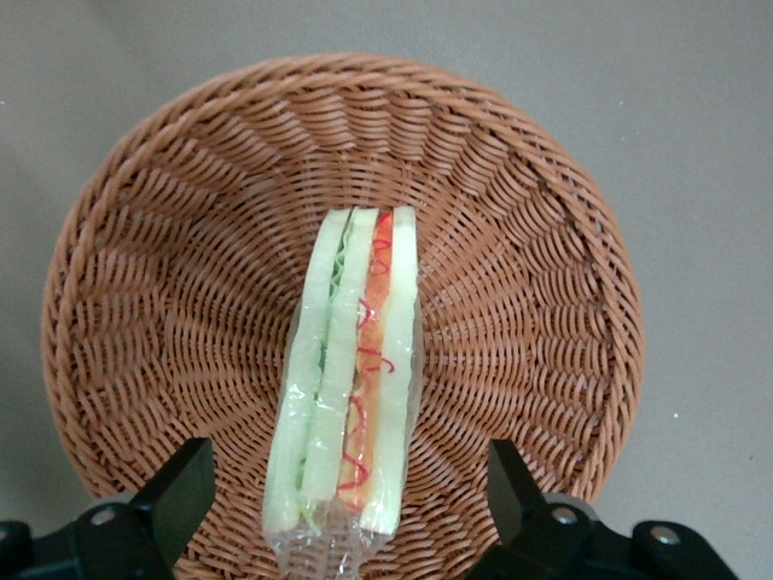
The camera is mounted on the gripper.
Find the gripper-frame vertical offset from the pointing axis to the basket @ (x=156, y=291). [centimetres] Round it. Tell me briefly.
Go 4 centimetres up.
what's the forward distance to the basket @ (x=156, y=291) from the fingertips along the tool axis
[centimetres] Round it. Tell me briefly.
I'd say 11 centimetres.
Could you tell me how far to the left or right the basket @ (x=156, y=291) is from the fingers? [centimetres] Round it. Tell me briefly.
Probably 12 centimetres to the left.
